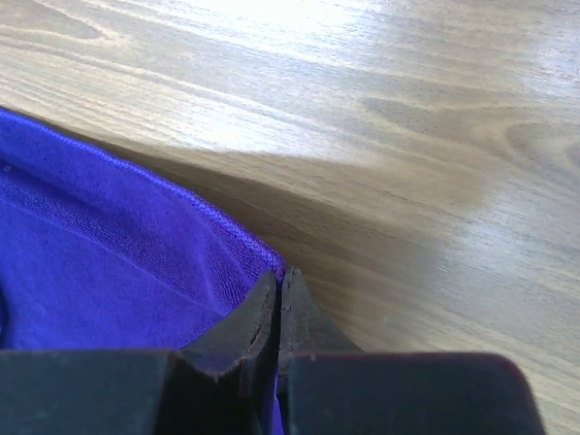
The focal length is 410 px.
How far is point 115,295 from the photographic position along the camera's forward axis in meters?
0.29

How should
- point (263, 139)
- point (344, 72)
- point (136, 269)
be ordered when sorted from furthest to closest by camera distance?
point (136, 269), point (263, 139), point (344, 72)

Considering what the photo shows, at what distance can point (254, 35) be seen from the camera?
18.3cm

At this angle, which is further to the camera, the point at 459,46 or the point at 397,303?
the point at 397,303

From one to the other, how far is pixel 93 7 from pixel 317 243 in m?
0.17

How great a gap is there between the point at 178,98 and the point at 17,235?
19.4 centimetres

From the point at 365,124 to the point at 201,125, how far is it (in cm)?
8.7

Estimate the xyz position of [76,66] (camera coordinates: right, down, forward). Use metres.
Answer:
(-0.121, -0.086, 0.233)

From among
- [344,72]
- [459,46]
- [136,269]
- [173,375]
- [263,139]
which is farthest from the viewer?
[136,269]

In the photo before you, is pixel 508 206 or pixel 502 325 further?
pixel 502 325

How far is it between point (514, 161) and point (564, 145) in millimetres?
17

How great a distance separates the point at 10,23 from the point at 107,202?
0.12 metres

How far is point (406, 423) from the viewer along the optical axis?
30mm

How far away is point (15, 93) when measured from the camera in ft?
0.86

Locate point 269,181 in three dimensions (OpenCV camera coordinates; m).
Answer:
(-0.010, -0.018, 0.208)

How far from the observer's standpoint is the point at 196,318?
260mm

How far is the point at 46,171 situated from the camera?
272mm

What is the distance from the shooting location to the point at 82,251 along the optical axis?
28.8 centimetres

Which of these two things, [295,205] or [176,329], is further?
[176,329]

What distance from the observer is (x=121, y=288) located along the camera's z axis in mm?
286

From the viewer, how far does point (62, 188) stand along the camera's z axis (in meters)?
0.27

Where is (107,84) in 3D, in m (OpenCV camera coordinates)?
(-0.101, -0.074, 0.229)

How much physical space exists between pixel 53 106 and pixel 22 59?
32mm
